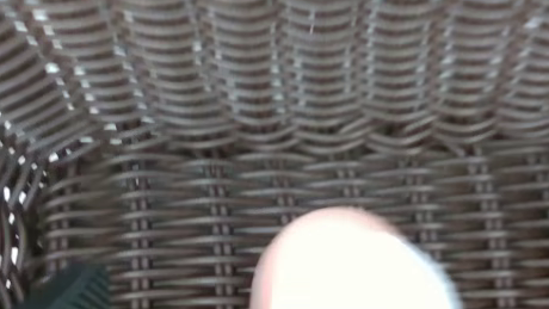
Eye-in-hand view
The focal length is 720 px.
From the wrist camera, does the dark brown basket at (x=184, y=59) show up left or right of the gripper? Left, as far as I can tell.
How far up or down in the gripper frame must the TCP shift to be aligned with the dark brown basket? That's 0.013 m up, gripper frame.
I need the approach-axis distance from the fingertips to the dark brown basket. I'd say 0.078 m.
